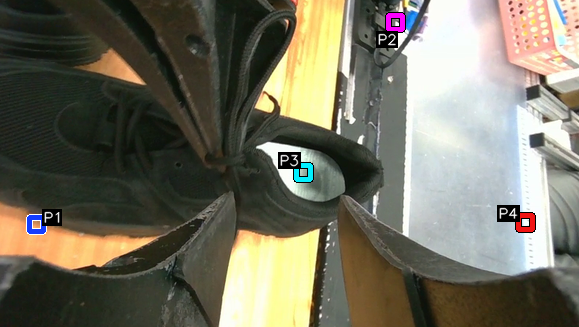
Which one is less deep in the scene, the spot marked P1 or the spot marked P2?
spot marked P1
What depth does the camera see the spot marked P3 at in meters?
0.263
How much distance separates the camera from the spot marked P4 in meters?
0.588
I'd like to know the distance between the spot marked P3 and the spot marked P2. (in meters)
0.313
